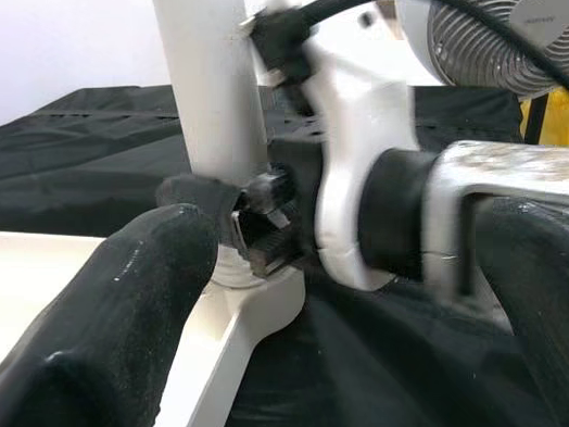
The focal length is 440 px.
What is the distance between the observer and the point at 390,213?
0.447ft

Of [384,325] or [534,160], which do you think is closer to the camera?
[534,160]

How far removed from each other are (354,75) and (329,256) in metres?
0.060

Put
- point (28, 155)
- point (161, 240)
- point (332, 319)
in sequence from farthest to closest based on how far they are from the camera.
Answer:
point (28, 155), point (332, 319), point (161, 240)

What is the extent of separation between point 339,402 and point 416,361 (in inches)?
1.66

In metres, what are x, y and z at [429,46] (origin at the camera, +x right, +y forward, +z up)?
(0.168, 0.487, 0.193)

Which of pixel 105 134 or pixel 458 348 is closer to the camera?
pixel 458 348

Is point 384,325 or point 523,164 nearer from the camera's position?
point 523,164

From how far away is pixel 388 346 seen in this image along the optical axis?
219mm

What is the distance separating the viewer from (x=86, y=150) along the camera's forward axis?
379 millimetres

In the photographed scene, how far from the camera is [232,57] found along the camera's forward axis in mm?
152

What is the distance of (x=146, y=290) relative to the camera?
7.0cm

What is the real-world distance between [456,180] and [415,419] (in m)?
0.119

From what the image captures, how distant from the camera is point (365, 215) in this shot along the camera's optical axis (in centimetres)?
14.2

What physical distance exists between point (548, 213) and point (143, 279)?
0.235ft

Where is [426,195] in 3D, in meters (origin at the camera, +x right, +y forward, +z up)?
(0.043, 0.130, 0.006)

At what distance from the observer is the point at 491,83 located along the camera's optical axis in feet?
1.682

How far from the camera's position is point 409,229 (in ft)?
0.438

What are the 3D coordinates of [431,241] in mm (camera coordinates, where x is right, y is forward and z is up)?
(44, 130, -8)

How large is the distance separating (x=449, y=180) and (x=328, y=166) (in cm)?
4.0

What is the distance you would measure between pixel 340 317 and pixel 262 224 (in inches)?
4.07

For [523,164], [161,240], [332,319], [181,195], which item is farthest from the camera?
[332,319]

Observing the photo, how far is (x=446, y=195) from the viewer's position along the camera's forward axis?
4.88 inches
